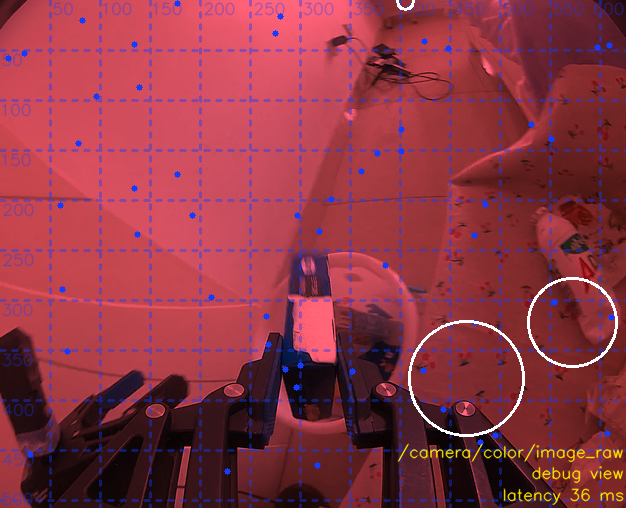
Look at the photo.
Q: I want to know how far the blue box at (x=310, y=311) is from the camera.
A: approximately 12 cm
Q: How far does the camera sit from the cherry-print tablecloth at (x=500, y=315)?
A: approximately 16 cm
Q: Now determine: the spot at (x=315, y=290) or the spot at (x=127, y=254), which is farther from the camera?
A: the spot at (x=127, y=254)
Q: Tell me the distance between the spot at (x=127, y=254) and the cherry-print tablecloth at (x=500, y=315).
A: approximately 39 cm
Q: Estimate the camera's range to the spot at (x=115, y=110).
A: approximately 31 cm
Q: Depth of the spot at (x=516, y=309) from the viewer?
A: approximately 16 cm
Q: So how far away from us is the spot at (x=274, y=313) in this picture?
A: approximately 31 cm
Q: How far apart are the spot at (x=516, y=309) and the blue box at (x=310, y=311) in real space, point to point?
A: approximately 17 cm
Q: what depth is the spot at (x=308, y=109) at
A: approximately 77 cm
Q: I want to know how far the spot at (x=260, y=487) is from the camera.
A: approximately 38 cm
